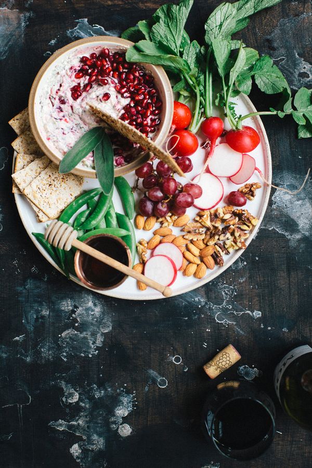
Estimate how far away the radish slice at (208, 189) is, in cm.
92.6
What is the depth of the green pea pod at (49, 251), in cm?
92.0
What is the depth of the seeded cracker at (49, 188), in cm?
91.4
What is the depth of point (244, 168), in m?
0.923
